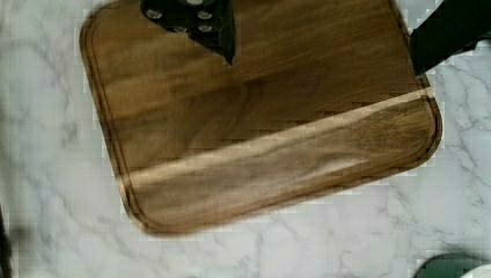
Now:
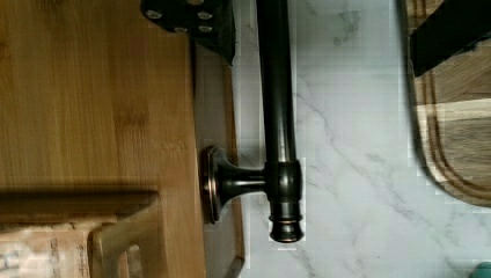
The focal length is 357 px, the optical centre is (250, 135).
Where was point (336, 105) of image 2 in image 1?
[70, 190]
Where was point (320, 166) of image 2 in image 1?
[65, 238]
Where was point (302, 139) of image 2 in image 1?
[49, 220]
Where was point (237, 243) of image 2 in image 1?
out of view
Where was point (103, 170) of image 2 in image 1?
out of view
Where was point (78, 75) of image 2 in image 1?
out of view
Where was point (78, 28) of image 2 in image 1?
out of view
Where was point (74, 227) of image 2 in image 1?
out of view
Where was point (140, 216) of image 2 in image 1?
out of view
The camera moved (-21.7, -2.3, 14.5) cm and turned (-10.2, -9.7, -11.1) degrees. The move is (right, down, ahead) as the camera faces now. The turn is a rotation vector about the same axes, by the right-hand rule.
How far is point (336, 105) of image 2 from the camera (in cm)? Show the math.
Same point in image 1: (70, 190)
Lens distortion: small
Without the rotation = (70, 190) rotated by (10.2, 9.7, 11.1) degrees = (140, 97)
Parallax in x = 140 − 336 = -196 px
Pixels from centre = 140 − 250 = -110 px
Depth = (focal length × move right − pixels from centre × move ahead) / parallax = (357 × (-21.7) − (-110) × 14.5) / (-196) = (-7746.9 − (-1595)) / (-196) = -6151.9 / (-196) = 31.4 cm
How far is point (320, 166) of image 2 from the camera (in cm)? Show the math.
Same point in image 1: (65, 238)
Lens distortion: small
Without the rotation = (65, 238) rotated by (10.2, 9.7, 11.1) degrees = (131, 139)
Parallax in x = 131 − 320 = -189 px
Pixels from centre = 131 − 250 = -119 px
Depth = (focal length × move right − pixels from centre × move ahead) / parallax = (357 × (-21.7) − (-119) × 14.5) / (-189) = (-7746.9 − (-1725.5)) / (-189) = -6021.4 / (-189) = 31.9 cm
